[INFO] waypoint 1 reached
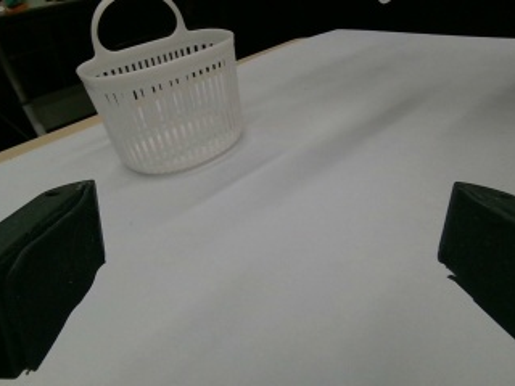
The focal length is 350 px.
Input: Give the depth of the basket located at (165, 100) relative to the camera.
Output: approximately 27.6 cm
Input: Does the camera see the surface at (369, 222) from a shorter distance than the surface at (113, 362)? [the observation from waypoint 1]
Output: no
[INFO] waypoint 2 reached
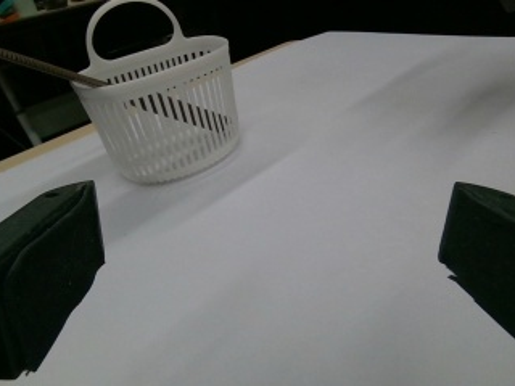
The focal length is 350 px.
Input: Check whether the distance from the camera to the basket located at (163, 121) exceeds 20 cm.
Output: yes
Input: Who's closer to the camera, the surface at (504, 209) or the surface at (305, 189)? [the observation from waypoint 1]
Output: the surface at (504, 209)
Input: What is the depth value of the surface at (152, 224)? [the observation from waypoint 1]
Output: approximately 25.9 cm
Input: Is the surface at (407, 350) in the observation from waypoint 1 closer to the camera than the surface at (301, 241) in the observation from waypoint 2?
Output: yes
